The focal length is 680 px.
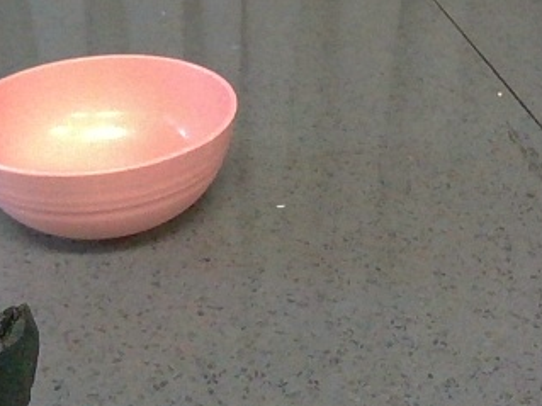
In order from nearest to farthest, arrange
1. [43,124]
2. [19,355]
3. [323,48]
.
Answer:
[19,355]
[43,124]
[323,48]

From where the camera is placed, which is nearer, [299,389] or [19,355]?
[19,355]

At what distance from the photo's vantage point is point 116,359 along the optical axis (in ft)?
0.87

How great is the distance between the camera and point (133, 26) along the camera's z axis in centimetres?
60.1

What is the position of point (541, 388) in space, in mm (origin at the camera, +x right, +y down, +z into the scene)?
(99, 68, 256)

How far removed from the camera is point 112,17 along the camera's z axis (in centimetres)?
61.8

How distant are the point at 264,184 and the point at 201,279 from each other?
0.282 ft

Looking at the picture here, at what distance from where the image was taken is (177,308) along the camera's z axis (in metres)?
0.29

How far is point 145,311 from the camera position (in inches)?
11.35

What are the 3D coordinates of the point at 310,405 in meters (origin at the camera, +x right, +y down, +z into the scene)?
(0.014, 0.073, 0.248)

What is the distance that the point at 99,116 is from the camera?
398 mm

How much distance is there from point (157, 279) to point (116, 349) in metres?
0.04

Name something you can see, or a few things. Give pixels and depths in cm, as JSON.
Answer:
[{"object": "bowl", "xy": [95, 143], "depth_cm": 39.7}]

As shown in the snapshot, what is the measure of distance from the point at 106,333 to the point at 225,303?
51mm

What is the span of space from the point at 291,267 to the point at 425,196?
9.5 centimetres

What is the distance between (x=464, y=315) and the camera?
0.29 metres

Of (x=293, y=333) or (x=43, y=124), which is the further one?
(x=43, y=124)

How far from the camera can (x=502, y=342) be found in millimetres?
276
